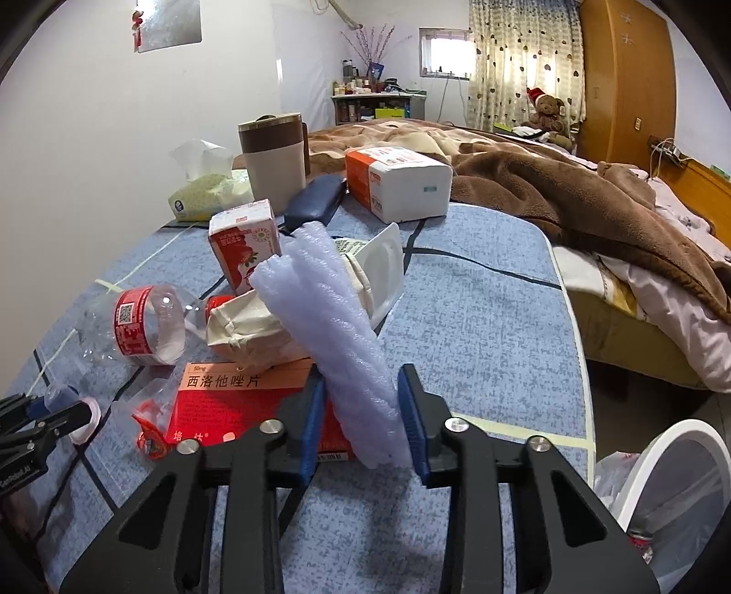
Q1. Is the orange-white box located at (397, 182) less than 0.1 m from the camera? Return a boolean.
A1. false

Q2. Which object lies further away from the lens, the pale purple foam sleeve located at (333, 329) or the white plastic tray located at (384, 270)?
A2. the white plastic tray

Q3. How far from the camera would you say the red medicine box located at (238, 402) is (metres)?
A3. 0.138 m

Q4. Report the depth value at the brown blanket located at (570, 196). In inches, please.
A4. 16.7 in

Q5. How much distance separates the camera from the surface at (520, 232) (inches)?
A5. 11.6 in

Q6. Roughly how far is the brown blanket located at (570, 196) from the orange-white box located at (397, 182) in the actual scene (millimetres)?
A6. 427 mm

